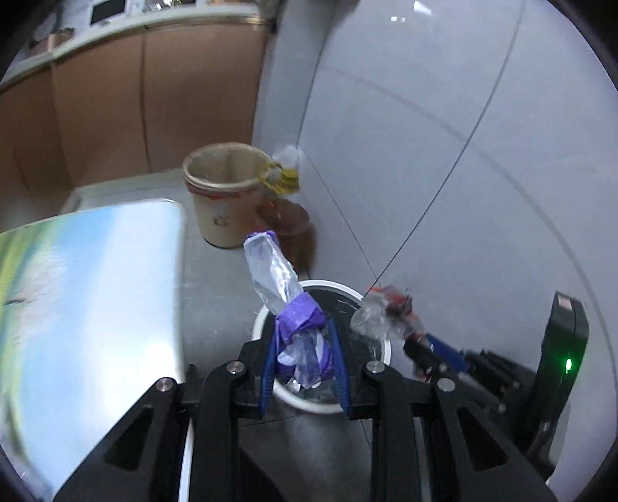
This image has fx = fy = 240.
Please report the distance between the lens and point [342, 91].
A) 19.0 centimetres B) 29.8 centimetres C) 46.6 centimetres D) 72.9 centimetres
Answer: C)
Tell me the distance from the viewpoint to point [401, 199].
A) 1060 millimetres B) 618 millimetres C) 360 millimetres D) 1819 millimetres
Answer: C)
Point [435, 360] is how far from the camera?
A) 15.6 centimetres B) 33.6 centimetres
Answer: A)
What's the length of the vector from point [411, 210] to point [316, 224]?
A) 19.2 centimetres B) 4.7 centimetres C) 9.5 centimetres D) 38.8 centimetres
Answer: D)
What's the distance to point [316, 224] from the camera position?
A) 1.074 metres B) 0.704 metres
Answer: B)
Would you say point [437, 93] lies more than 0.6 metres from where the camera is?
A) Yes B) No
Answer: B)
